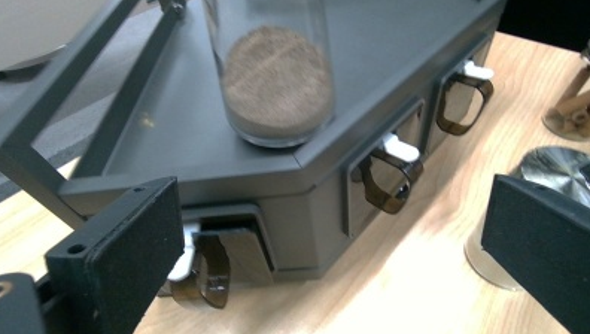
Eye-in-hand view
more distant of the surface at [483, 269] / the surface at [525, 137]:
surface at [525, 137]
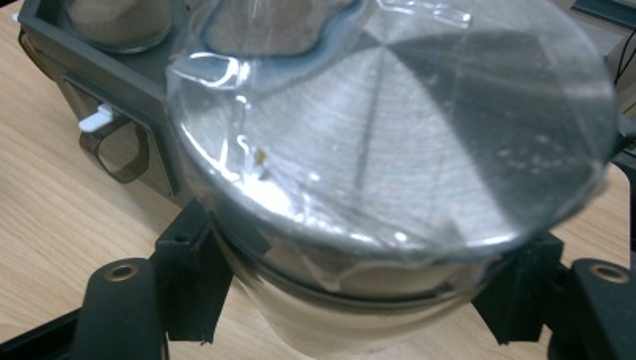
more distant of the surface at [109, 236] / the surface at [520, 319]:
surface at [109, 236]
